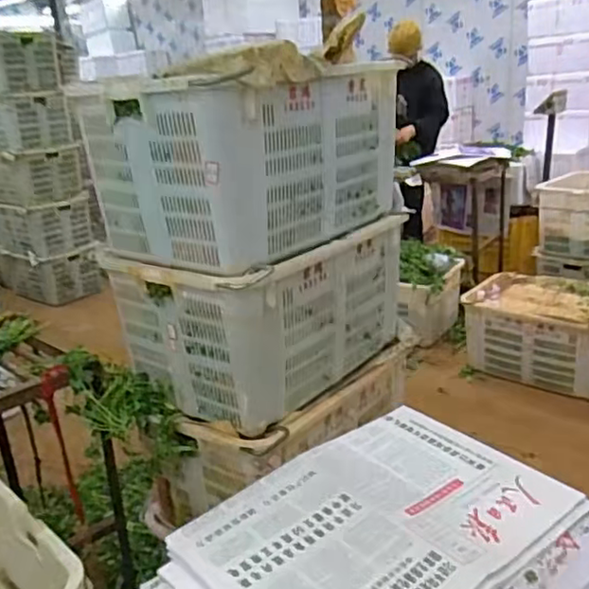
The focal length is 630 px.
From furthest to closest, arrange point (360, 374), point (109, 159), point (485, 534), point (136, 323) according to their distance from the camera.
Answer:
1. point (360, 374)
2. point (136, 323)
3. point (109, 159)
4. point (485, 534)

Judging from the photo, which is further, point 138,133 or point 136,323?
point 136,323

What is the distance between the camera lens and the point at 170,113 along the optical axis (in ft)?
3.64

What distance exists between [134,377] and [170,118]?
625mm

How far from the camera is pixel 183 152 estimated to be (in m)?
1.14

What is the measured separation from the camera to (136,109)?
3.806ft

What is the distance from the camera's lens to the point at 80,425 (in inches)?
58.71

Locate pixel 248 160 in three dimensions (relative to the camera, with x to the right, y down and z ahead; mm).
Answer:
(-83, -243, 1140)

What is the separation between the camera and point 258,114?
1.13 m

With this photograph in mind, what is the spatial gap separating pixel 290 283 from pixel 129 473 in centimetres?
122.1

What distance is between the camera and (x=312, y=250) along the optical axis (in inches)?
52.47

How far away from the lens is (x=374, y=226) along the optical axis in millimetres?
1523

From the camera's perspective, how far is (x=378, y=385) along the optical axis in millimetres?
1628

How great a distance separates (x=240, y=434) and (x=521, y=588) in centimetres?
73.3

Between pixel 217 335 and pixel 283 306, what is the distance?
0.14 metres

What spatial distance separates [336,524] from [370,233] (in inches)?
36.35

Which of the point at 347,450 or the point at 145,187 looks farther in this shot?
the point at 145,187

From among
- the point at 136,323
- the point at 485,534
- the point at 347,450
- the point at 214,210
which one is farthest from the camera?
the point at 136,323

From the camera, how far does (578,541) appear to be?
66.1 centimetres

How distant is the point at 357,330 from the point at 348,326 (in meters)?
0.05

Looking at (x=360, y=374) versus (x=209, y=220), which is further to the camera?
(x=360, y=374)

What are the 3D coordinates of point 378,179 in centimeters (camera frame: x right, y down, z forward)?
(20.3, -27.9, 152.6)

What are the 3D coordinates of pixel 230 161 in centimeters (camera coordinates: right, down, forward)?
(-11.2, -23.3, 110.3)
